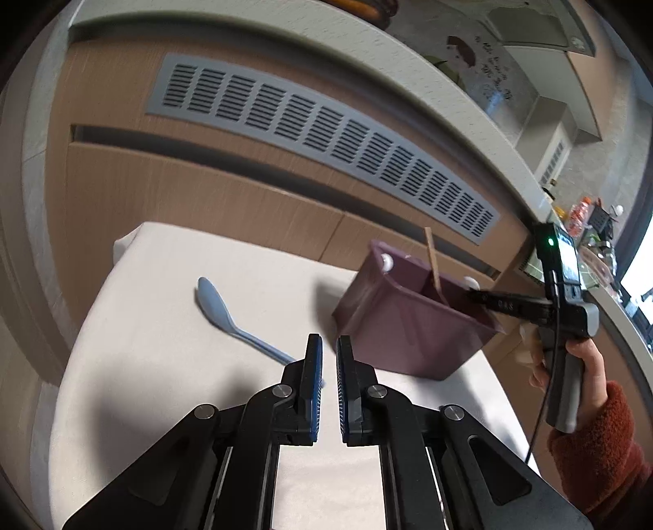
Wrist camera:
Measure the straight-line distance from the spot at pixel column 420, row 94 to the spot at pixel column 522, row 301. Answer in millimetres. Use a full sentence.
Answer: The straight-line distance between the spot at pixel column 420, row 94 and the spot at pixel column 522, row 301 is 258 millimetres.
Measure the straight-line distance from the spot at pixel column 392, row 162 to the spot at pixel column 314, row 241. Answer in millimetres. Use a full sentence.
Answer: The straight-line distance between the spot at pixel column 392, row 162 and the spot at pixel column 314, row 241 is 160 millimetres.
Measure the straight-line distance from the spot at pixel column 355, row 64 to the spot at pixel column 142, row 382. Answer in millimetres. Use a full sentence.
Answer: The straight-line distance between the spot at pixel column 355, row 64 and the spot at pixel column 142, row 382 is 371 millimetres.
Check whether the distance from the camera to the spot at pixel column 392, row 162 is below 100 millimetres. (yes/no)
Answer: no
Distance of the spot at pixel column 355, row 64 from the lens (millimetres)? Use a full sentence.
Answer: The spot at pixel column 355, row 64 lies at roughly 207 millimetres from the camera.
